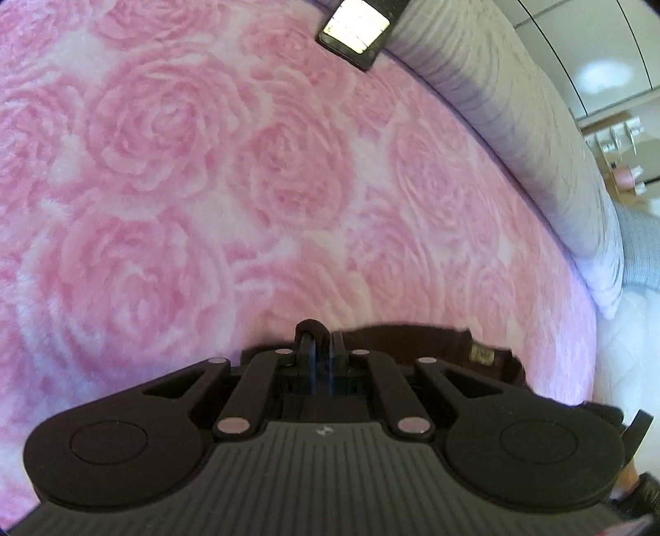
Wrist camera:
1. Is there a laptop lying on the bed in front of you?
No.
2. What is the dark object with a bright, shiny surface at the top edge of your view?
A phone.
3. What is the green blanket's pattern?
The blanket is pink, with a rose pattern.
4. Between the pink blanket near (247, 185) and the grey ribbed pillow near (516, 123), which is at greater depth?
the grey ribbed pillow
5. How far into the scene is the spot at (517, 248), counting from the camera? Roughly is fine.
around 43 centimeters
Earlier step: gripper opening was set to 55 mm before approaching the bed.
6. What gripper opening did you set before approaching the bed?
The gripper opening was set to 55 mm.
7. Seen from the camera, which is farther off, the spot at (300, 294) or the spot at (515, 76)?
the spot at (515, 76)
